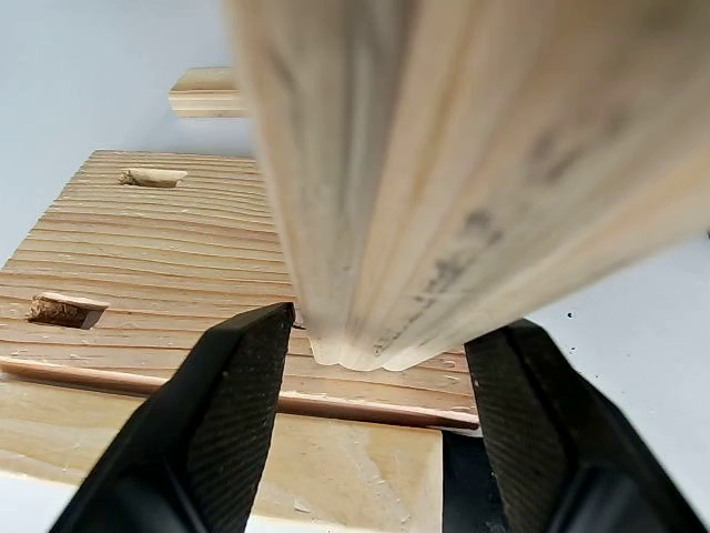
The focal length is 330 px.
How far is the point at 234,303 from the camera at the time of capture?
0.456ft

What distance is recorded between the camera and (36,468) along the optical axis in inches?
4.50

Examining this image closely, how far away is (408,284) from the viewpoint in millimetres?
60

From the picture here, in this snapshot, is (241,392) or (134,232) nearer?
(241,392)

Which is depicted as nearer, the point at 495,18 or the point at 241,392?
the point at 495,18

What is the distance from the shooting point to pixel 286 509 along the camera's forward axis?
11.0 centimetres

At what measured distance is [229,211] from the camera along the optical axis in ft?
0.560

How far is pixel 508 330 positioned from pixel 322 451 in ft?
0.263

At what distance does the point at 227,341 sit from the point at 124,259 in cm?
12.0

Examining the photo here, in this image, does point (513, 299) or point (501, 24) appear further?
point (513, 299)

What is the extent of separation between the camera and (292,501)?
0.111 m

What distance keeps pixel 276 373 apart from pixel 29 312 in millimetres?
131

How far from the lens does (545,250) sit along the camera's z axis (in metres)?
0.054

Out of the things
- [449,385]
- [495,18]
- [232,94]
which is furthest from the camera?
[232,94]

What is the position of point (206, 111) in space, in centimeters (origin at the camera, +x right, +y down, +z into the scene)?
(-11.7, -13.0, 24.7)

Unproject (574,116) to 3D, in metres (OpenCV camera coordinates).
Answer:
(0.022, -0.019, 0.037)

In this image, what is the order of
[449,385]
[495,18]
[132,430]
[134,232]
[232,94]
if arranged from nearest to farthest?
1. [495,18]
2. [132,430]
3. [449,385]
4. [134,232]
5. [232,94]

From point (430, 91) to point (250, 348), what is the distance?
5.8 cm

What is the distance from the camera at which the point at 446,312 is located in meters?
0.067

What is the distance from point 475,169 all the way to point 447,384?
94 mm

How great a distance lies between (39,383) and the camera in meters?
0.131

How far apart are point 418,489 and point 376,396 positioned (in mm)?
32

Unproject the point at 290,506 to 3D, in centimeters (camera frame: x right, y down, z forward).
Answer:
(-2.5, 7.1, 11.0)
